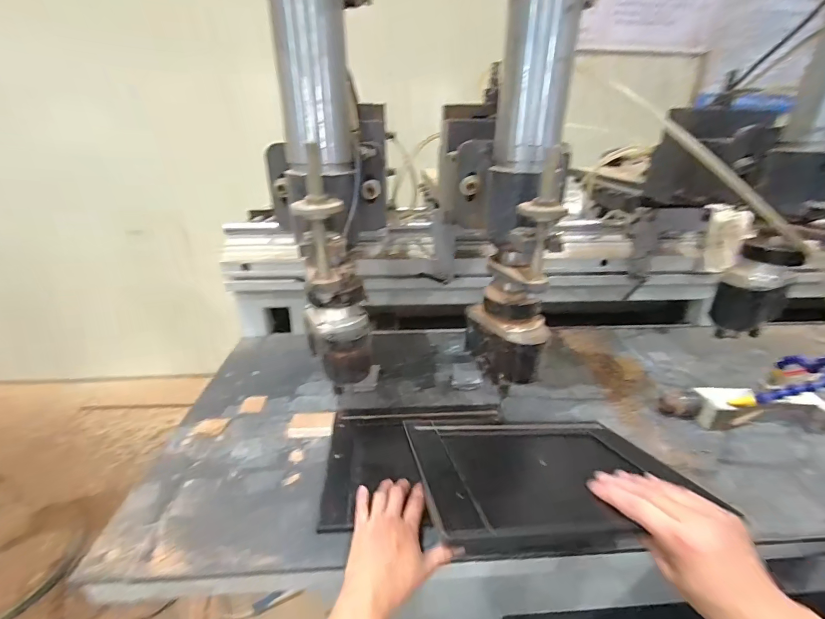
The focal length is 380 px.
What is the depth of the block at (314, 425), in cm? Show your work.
Edge pixels: (287, 426), (333, 423)
True span ≈ 7.6 cm
Apparent span = √((333 − 287)² + (426 − 423)²) = 46 px
Distance = focal length × true span / apparent span = 380 × 7.6 / 46 = 62.8 cm
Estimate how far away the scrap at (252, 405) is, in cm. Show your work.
Edge pixels: (240, 405), (265, 404)
True span ≈ 4.7 cm
Apparent span = √((265 − 240)² + (405 − 404)²) = 25 px
Distance = focal length × true span / apparent span = 380 × 4.7 / 25 = 71.4 cm
